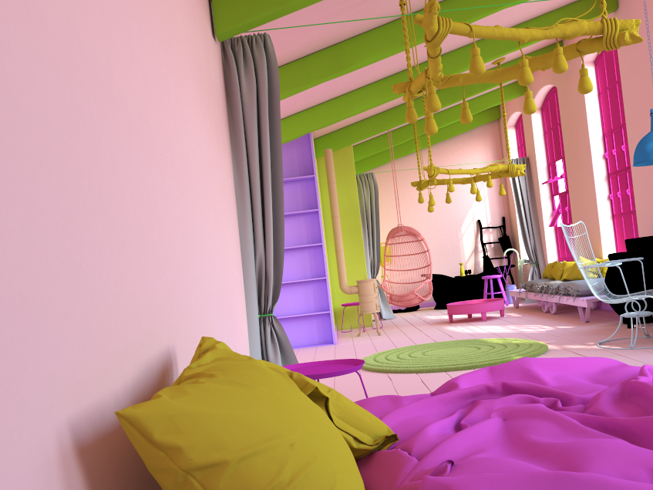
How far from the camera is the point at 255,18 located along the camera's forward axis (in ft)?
15.1

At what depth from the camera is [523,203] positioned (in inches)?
513

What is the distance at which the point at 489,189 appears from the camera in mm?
14835

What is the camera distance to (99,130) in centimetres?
201

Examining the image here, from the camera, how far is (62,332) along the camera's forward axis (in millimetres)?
1565

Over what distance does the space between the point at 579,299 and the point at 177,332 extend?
23.6 ft

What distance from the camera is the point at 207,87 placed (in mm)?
4115

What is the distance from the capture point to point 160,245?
256 centimetres

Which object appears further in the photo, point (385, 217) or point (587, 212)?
point (385, 217)

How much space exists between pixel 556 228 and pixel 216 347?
1126 cm

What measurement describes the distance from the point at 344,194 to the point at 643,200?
4.77 m

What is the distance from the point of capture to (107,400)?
1.80 metres

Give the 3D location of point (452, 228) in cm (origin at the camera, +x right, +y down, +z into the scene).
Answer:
(271, -36, 1481)

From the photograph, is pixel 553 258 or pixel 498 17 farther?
pixel 553 258

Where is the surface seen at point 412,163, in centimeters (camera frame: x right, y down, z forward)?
(186, -176, 1488)

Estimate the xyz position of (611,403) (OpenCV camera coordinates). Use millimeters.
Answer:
(1033, 575, 2470)

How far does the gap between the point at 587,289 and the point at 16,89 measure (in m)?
8.44

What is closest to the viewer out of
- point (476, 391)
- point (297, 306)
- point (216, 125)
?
point (476, 391)

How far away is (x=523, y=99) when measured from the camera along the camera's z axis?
13.0 meters

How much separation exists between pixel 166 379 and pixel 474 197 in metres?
13.1

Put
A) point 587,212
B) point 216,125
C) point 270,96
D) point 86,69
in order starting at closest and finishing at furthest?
point 86,69 → point 216,125 → point 270,96 → point 587,212

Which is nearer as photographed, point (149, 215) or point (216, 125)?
point (149, 215)

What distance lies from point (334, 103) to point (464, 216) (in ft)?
22.6
